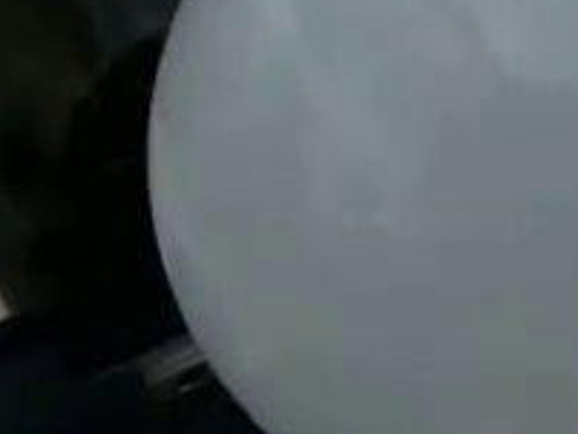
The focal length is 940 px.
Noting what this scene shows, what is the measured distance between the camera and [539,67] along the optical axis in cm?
6.4

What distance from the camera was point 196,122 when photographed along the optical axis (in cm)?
7.3

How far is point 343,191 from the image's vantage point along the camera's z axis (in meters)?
0.067

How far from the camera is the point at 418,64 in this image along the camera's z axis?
6.6 cm

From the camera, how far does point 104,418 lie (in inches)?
5.70

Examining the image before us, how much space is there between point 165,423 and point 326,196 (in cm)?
9.2

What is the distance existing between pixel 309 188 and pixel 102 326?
9.4 cm

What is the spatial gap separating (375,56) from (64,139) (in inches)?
2.93

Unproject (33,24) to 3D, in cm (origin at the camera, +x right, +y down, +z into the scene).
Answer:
(-3.3, -2.5, 12.7)

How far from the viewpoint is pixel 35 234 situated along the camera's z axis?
151mm

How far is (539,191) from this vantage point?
0.208ft

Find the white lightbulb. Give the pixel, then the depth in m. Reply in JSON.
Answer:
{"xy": [530, 136], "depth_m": 0.064}

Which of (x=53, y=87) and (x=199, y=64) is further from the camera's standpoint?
(x=53, y=87)

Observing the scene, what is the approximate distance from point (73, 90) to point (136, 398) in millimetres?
52

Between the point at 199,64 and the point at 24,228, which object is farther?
the point at 24,228

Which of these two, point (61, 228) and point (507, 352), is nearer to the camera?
point (507, 352)

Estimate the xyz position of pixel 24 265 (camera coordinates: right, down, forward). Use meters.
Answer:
(-0.042, 0.008, 0.157)

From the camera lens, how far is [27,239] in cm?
15.3
